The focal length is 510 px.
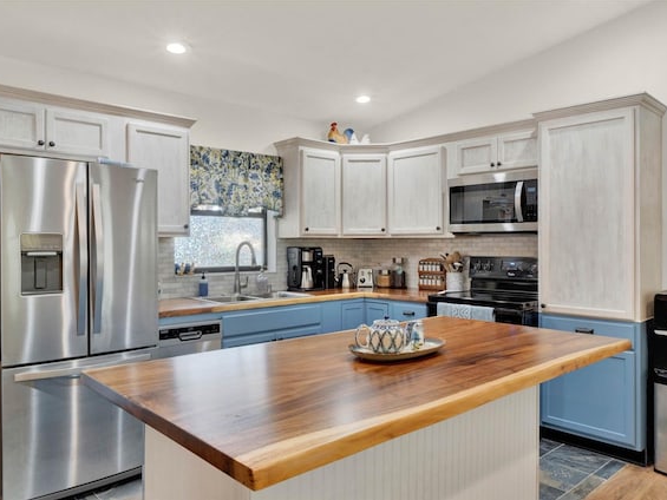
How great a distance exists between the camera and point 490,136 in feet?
13.0

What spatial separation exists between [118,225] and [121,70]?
133cm

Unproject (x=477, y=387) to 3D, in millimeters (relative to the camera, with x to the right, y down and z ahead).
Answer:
(397, 378, 1404)

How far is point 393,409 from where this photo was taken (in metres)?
1.22

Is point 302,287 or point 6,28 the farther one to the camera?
point 302,287

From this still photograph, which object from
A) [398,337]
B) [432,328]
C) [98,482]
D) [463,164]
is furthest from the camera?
[463,164]

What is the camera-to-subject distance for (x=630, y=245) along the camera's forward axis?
3059 millimetres

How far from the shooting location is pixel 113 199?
2.88 metres

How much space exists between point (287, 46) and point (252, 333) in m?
2.00

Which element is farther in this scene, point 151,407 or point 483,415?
point 483,415

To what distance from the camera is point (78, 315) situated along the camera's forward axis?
8.98 feet

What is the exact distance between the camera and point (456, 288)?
4359mm

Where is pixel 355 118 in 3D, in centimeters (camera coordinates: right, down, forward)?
(22, -129, 501)

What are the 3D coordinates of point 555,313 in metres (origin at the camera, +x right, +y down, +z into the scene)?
(1.49, 0.42, 3.41)

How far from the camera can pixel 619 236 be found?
3.11 m

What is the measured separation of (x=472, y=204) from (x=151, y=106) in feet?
8.41

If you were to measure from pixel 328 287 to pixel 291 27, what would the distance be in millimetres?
2316

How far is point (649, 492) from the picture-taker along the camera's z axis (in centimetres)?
275

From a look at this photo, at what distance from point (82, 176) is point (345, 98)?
2477 millimetres

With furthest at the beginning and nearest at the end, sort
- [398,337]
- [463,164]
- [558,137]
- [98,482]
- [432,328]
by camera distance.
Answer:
[463,164]
[558,137]
[98,482]
[432,328]
[398,337]

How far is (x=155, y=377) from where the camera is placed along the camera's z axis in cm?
153

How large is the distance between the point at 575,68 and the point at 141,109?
3.14m

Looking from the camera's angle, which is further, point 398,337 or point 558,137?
point 558,137
